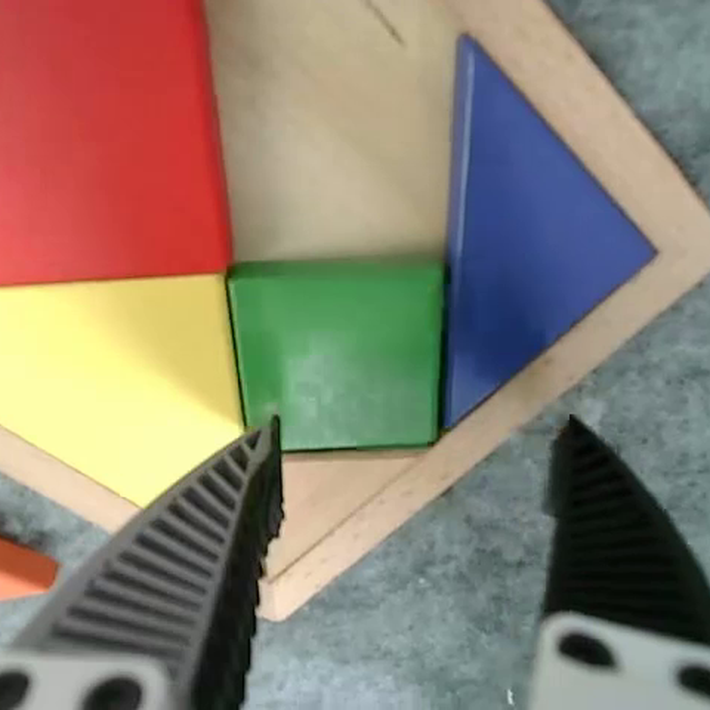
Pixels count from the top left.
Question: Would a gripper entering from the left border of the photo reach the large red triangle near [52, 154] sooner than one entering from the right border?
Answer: yes

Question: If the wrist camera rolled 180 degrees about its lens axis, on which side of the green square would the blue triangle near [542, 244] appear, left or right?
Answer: left

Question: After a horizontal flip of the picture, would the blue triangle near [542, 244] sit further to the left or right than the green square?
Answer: left

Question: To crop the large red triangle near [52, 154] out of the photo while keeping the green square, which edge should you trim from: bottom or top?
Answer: top

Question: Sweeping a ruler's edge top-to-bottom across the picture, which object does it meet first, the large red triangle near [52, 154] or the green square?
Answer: the large red triangle

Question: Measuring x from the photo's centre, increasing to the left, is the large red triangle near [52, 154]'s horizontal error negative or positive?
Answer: positive

